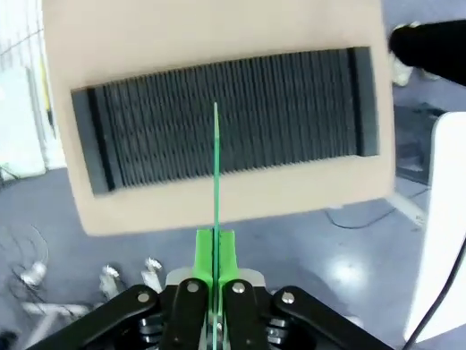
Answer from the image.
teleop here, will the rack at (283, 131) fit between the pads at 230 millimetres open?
Yes
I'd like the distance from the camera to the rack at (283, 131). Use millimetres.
501 millimetres
